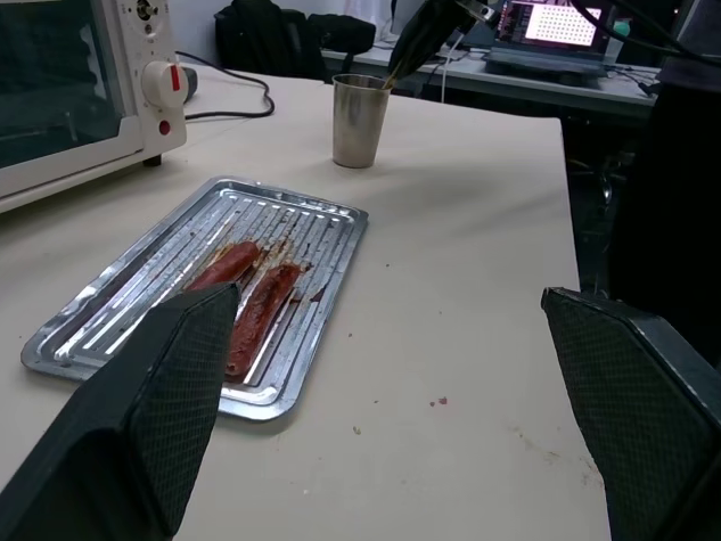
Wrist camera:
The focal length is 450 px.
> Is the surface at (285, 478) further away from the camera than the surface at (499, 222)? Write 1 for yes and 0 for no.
0
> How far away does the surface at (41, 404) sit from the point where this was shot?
20.2 cm
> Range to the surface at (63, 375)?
21.2 cm
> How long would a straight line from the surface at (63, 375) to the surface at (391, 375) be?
16.0 cm
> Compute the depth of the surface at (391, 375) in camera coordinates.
23.7 cm
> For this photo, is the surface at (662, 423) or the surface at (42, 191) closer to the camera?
The surface at (662, 423)
